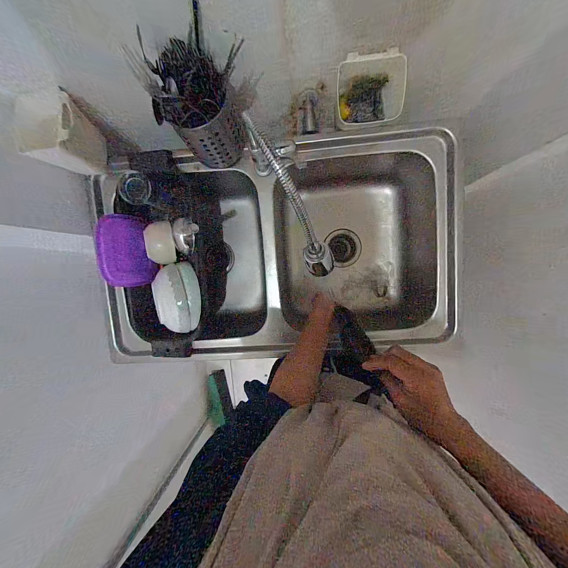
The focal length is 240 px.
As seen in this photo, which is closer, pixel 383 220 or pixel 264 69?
pixel 264 69

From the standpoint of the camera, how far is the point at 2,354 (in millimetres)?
377

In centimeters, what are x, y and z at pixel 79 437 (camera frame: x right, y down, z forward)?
(-34.9, 26.4, 41.4)

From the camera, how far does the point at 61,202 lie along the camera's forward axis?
511 mm

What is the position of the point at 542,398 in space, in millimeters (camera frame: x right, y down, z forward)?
(454, 202, 423)

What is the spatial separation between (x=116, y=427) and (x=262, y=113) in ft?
2.269

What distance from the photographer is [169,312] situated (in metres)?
0.546

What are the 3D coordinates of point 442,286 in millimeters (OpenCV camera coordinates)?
(366, 6, 557)

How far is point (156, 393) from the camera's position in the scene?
53.8 cm

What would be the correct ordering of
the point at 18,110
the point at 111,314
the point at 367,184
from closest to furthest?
the point at 18,110
the point at 111,314
the point at 367,184

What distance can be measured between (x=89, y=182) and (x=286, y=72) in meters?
0.502

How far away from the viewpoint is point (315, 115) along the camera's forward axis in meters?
0.531

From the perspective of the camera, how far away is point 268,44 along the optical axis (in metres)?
0.439

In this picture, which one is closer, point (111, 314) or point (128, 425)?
point (128, 425)

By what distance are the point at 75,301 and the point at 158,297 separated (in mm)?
170

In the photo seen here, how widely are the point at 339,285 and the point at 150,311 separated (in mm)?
531

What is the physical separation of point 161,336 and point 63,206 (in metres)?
0.351

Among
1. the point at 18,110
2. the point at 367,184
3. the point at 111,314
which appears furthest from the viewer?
the point at 367,184

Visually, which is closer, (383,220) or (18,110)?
(18,110)

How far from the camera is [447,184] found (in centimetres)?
52.7

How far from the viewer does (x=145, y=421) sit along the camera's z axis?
52.4cm

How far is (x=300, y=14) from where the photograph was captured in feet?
1.388

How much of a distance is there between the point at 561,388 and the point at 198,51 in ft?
2.648
